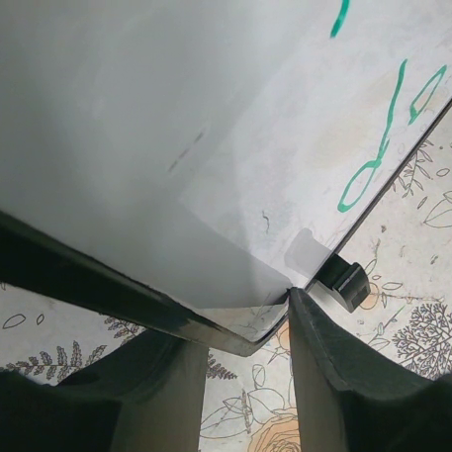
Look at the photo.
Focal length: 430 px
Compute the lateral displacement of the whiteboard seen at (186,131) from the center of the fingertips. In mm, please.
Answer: About 6 mm left, I think.
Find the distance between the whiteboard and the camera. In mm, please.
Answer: The camera is 50 mm from the whiteboard.
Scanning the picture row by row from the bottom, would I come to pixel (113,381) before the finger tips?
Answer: Yes.
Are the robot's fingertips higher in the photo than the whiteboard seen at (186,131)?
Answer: No.
